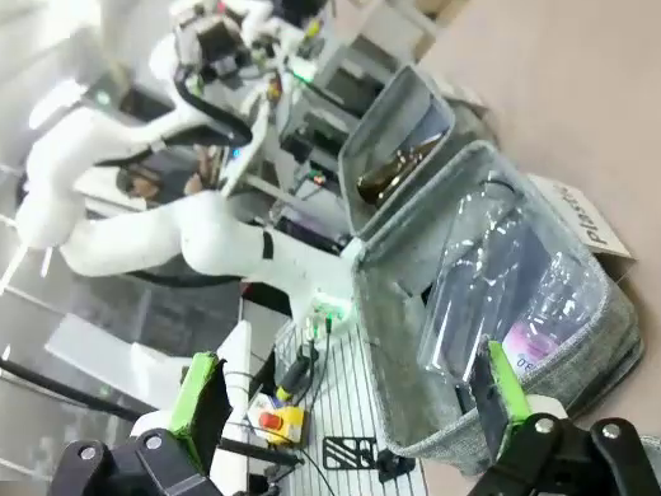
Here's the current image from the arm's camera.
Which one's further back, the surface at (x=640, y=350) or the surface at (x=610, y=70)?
surface at (x=610, y=70)
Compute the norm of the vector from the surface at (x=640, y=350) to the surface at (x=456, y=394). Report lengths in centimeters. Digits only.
20.7
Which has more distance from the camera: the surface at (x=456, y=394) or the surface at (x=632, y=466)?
surface at (x=456, y=394)
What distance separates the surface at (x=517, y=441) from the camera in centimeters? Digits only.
9.8
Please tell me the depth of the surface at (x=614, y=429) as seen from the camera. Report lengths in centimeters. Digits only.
9.4
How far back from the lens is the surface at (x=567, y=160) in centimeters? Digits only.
46.3
